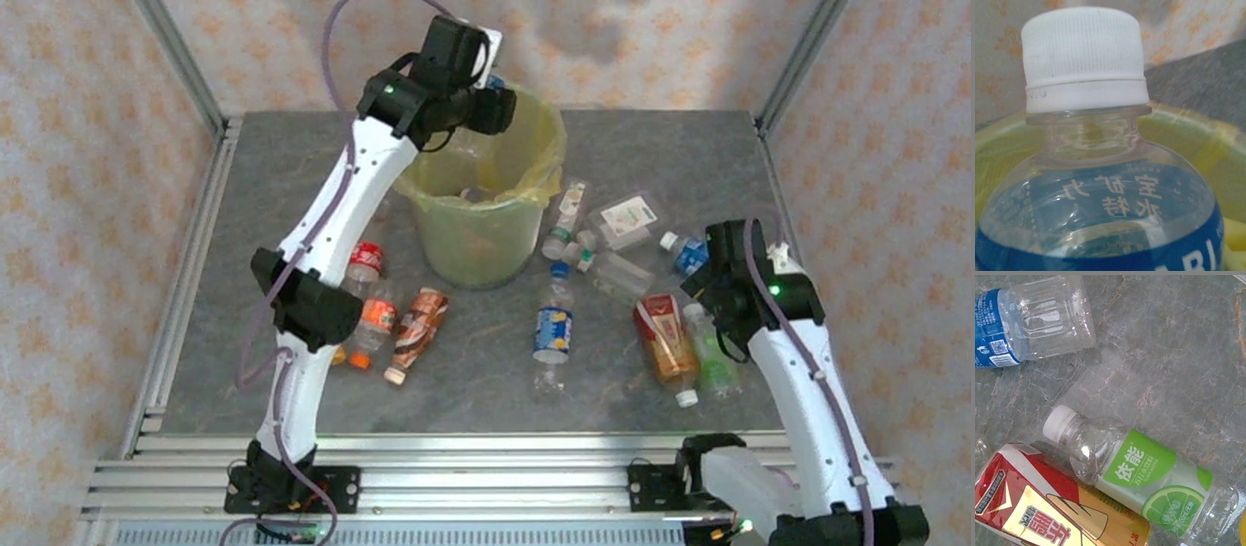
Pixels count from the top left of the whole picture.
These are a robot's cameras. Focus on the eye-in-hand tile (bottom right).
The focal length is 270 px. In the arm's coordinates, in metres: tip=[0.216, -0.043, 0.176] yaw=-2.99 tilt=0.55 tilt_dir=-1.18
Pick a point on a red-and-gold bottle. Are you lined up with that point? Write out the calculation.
Red-and-gold bottle: at (1061, 529)
Spot straight below the gripper: (1127, 474)
Error right in the picture: about -0.047 m
Error up in the picture: about -0.039 m
Picture right, in the arm's axes = (cos(yaw), sin(yaw)) = (cos(-2.99), sin(-2.99)) = (-0.989, -0.151)
Picture up, in the arm's axes = (-sin(yaw), cos(yaw)) = (0.151, -0.989)
Move = error right * picture right + error up * picture up = -0.047 * (-0.989, -0.151) + (-0.039) * (0.151, -0.989) = (0.041, 0.046) m
Goal = tip + move = (0.216, -0.043) + (0.041, 0.046) = (0.257, 0.003) m
Length of the move = sqrt(0.041^2 + 0.046^2) = 0.062 m
Lined up (within 0.02 m)? 0.062 >= 0.02, so no
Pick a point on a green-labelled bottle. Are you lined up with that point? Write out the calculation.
Green-labelled bottle: at (1148, 483)
Spot straight below the gripper: (1127, 474)
Error right in the picture: about 0.015 m
Error up in the picture: about -0.006 m
Picture right, in the arm's axes = (cos(yaw), sin(yaw)) = (cos(-2.99), sin(-2.99)) = (-0.989, -0.151)
Picture up, in the arm's axes = (-sin(yaw), cos(yaw)) = (0.151, -0.989)
Move = error right * picture right + error up * picture up = 0.015 * (-0.989, -0.151) + (-0.006) * (0.151, -0.989) = (-0.016, 0.004) m
Goal = tip + move = (0.216, -0.043) + (-0.016, 0.004) = (0.200, -0.039) m
Length of the move = sqrt((-0.016)^2 + 0.004^2) = 0.016 m
Lined up (within 0.02 m)? 0.016 < 0.02, so yes
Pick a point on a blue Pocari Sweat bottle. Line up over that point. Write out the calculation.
Blue Pocari Sweat bottle: at (1006, 324)
Spot straight below the gripper: (1127, 474)
Error right in the picture: about -0.100 m
Error up in the picture: about 0.122 m
Picture right, in the arm's axes = (cos(yaw), sin(yaw)) = (cos(-2.99), sin(-2.99)) = (-0.989, -0.151)
Picture up, in the arm's axes = (-sin(yaw), cos(yaw)) = (0.151, -0.989)
Move = error right * picture right + error up * picture up = -0.100 * (-0.989, -0.151) + 0.122 * (0.151, -0.989) = (0.117, -0.106) m
Goal = tip + move = (0.216, -0.043) + (0.117, -0.106) = (0.333, -0.149) m
Length of the move = sqrt(0.117^2 + (-0.106)^2) = 0.158 m
Lined up to begin with (within 0.02 m)? 0.158 >= 0.02, so no
